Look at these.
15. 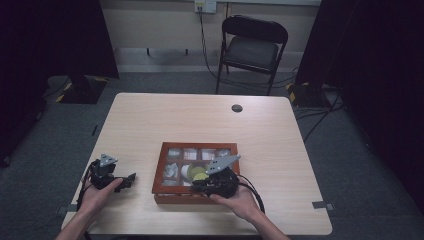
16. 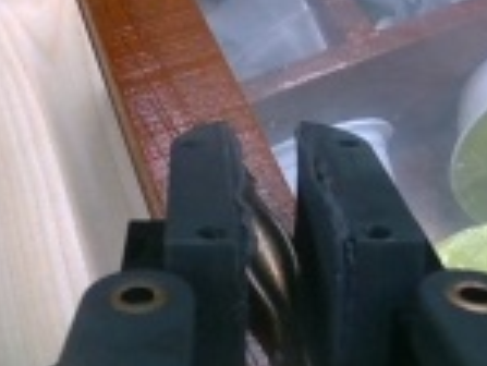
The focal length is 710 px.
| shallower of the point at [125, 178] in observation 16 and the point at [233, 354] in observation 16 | The point at [233, 354] in observation 16 |
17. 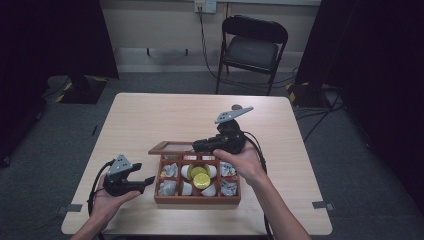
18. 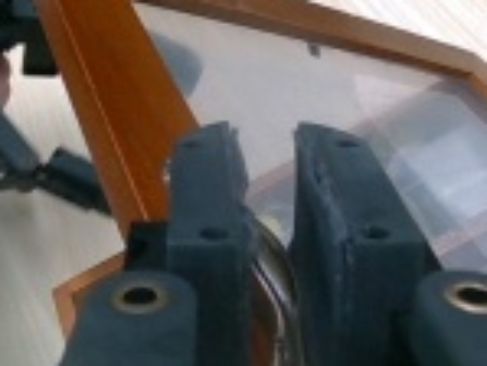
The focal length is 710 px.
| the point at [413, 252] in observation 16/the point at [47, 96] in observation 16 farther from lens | The point at [47, 96] in observation 16 |
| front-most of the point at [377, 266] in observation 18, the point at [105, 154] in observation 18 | The point at [377, 266] in observation 18 |
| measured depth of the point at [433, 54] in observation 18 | 0.308 m |
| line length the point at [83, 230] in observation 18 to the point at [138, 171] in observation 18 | 0.257 m |
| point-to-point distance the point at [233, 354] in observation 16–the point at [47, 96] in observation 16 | 0.192 m |
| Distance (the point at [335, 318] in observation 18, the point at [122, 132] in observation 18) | 0.078 m |
